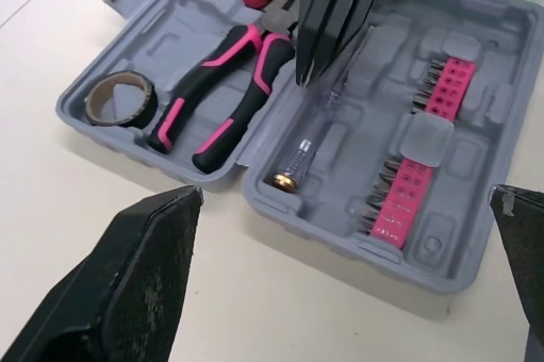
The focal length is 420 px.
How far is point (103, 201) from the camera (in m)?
0.23
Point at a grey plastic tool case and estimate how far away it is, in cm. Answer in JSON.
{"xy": [424, 18], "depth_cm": 27.6}
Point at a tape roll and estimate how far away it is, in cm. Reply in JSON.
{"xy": [100, 94], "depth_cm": 24.9}
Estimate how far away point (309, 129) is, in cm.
23.1
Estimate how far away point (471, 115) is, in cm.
23.0
